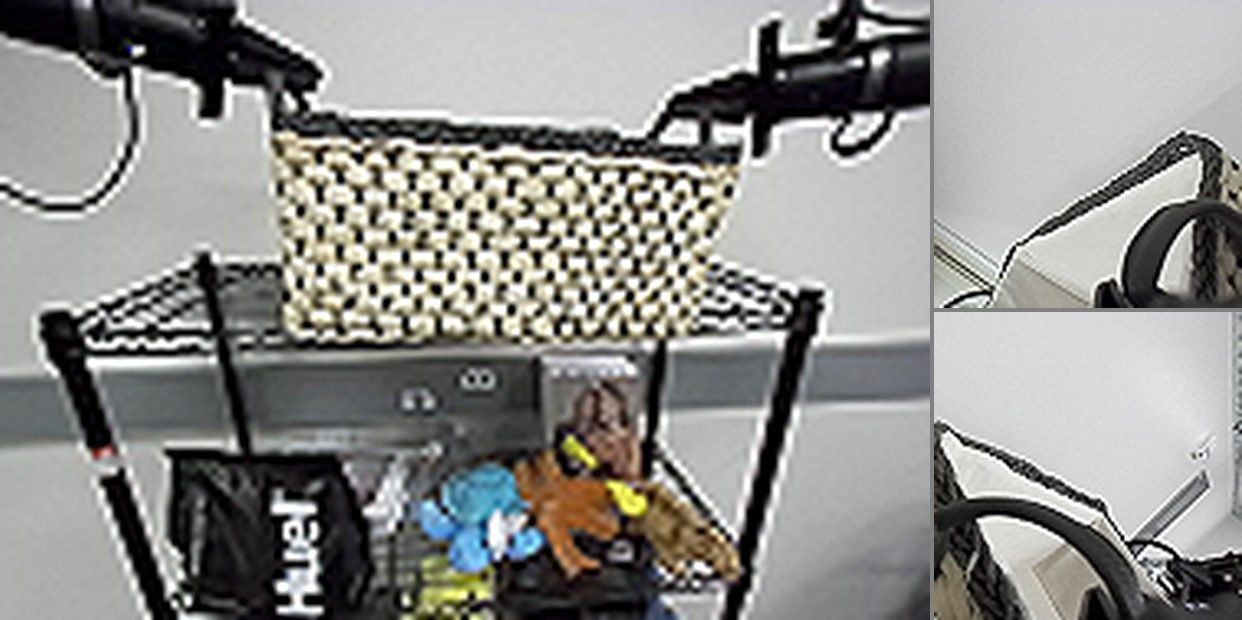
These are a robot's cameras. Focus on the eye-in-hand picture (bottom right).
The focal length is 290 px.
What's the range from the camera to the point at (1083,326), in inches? Approx. 21.6 inches.
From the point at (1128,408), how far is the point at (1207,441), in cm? Approx. 69.8 centimeters.
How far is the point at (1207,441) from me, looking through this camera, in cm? Approx. 137.5 centimeters.
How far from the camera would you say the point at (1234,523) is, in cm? Approx. 382.3 centimeters.
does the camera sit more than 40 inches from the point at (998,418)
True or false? False.
